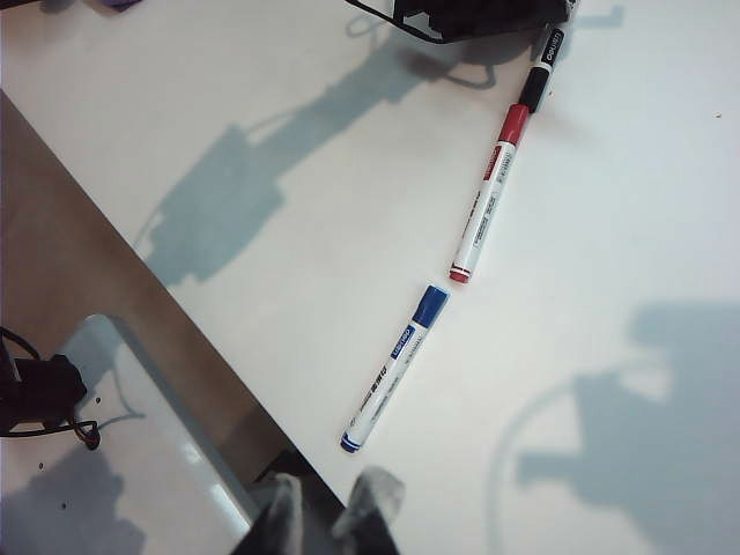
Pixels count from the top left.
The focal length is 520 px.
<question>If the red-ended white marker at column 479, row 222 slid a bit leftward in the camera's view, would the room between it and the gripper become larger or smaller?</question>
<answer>smaller</answer>
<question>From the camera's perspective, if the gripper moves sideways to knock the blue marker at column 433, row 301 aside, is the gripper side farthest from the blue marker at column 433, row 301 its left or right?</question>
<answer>left</answer>
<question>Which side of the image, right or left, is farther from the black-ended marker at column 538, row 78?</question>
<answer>left</answer>
